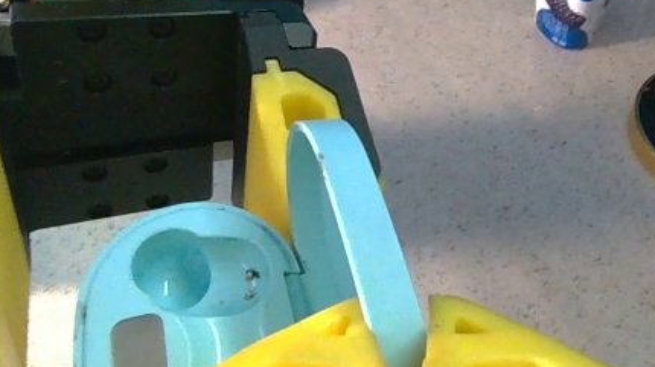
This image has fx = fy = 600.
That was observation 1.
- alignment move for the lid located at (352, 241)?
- left by 0.3in, up by 0.7in
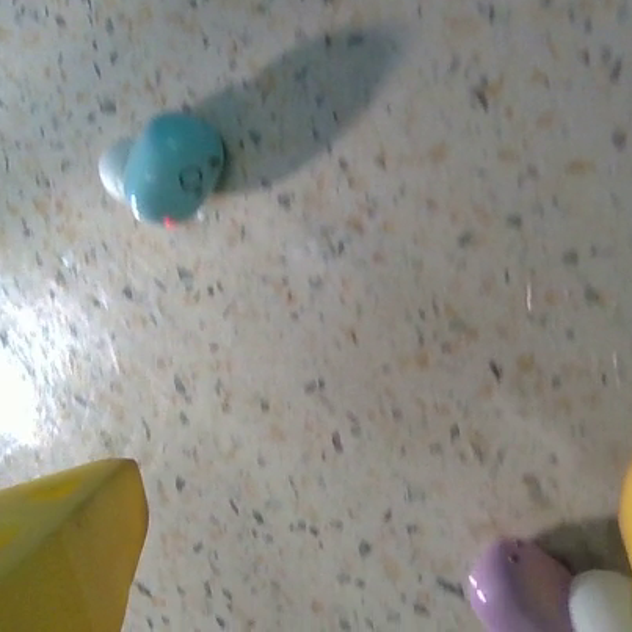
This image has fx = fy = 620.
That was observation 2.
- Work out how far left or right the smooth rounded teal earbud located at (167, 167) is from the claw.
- left by 1.4in
